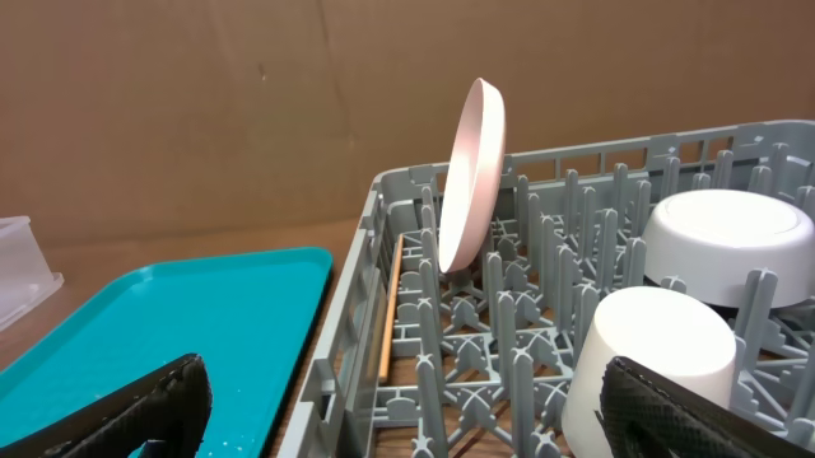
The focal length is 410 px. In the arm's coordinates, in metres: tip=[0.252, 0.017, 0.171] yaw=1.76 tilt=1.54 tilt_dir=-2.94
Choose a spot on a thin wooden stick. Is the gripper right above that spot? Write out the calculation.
Thin wooden stick: pixel (390, 313)
Going straight down, the gripper lands: below the image
Error right in the image ≈ -0.038 m
Error up in the image ≈ 0.231 m
Image right, in the arm's axes = (cos(yaw), sin(yaw)) = (cos(1.76), sin(1.76)) = (-0.188, 0.982)
Image up, in the arm's axes = (-sin(yaw), cos(yaw)) = (-0.982, -0.188)
Move = error right × image right + error up × image up = -0.038 × (-0.188, 0.982) + 0.231 × (-0.982, -0.188) = (-0.220, -0.081) m
Goal = tip + move = (0.252, 0.017) + (-0.220, -0.081) = (0.032, -0.064) m
Distance to move = √((-0.220)² + (-0.081)²) = 0.234 m
Lined up (within 0.02 m)? 0.234 ≥ 0.02, so no
